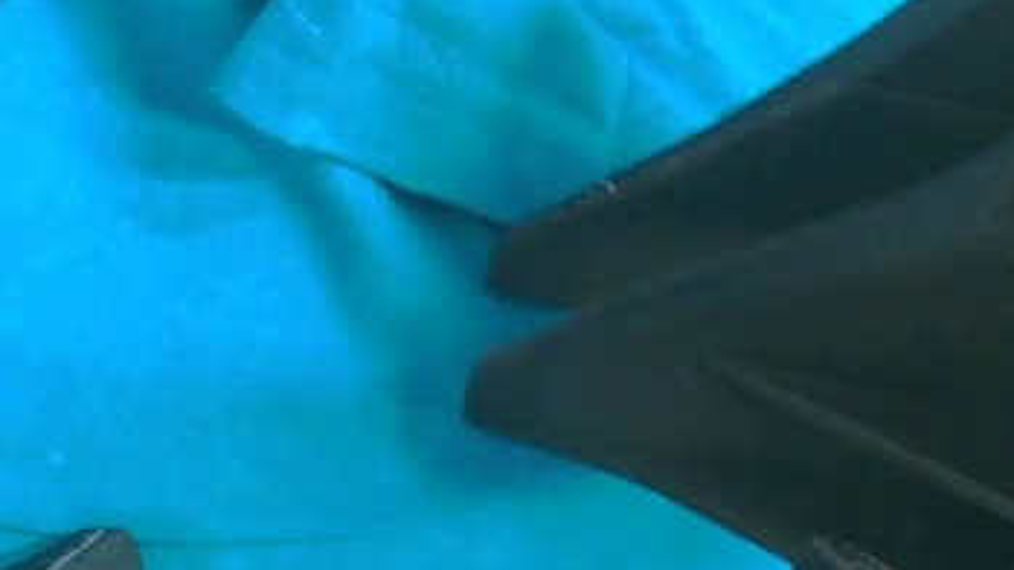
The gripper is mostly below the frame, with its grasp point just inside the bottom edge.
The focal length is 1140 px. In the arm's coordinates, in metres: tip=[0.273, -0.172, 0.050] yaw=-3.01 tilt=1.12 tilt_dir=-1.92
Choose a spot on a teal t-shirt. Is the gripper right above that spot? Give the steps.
Teal t-shirt: pixel (65, 100)
Spot straight below the gripper: (318, 549)
Offset right in the picture ~ -0.042 m
Offset up in the picture ~ 0.059 m
Picture right, in the arm's axes = (cos(yaw), sin(yaw)) = (cos(-3.01), sin(-3.01)) = (-0.991, -0.131)
Picture up, in the arm's axes = (-sin(yaw), cos(yaw)) = (0.131, -0.991)
Move = offset right * picture right + offset up * picture up = -0.042 * (-0.991, -0.131) + 0.059 * (0.131, -0.991) = (0.049, -0.053) m
Target = tip + move = (0.273, -0.172) + (0.049, -0.053) = (0.322, -0.225) m
Length of the move = sqrt(0.049**2 + (-0.053)**2) = 0.072 m
Lined up (within 0.02 m)? 0.072 >= 0.02, so no
